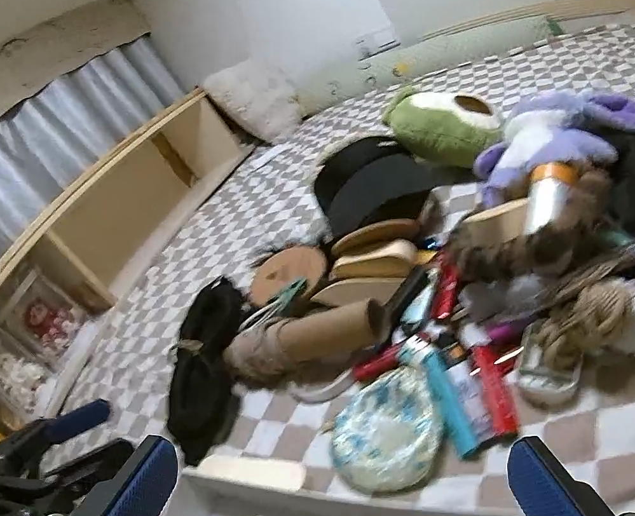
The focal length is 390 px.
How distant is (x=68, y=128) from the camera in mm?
1094

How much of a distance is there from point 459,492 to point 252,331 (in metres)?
0.279

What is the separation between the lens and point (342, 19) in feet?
3.967

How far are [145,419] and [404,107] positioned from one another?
58.1cm

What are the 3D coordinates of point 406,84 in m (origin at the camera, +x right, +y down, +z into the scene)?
(0.261, -0.548, 1.112)

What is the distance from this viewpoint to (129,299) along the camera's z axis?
2.854 ft

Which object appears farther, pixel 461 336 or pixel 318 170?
pixel 318 170

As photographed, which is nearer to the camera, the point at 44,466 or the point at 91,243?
the point at 44,466

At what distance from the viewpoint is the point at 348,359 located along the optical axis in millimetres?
379

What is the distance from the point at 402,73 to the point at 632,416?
1.200m

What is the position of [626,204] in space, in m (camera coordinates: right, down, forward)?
(0.299, -0.068, 0.298)

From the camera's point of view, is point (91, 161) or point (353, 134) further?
point (91, 161)

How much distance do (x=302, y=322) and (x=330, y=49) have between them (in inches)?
48.97

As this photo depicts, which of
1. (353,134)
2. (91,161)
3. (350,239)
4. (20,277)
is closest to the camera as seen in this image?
(350,239)

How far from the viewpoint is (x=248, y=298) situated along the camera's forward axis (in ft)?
1.572

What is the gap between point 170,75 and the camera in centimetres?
149.1

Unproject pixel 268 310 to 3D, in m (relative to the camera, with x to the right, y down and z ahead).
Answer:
(-0.055, 0.057, 0.431)

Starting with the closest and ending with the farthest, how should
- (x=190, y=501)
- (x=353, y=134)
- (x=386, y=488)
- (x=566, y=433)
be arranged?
1. (x=566, y=433)
2. (x=386, y=488)
3. (x=190, y=501)
4. (x=353, y=134)

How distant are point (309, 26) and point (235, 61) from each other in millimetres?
344

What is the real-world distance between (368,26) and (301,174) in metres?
0.711

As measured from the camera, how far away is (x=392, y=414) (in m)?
0.284

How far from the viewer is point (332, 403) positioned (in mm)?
349

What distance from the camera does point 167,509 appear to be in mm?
271
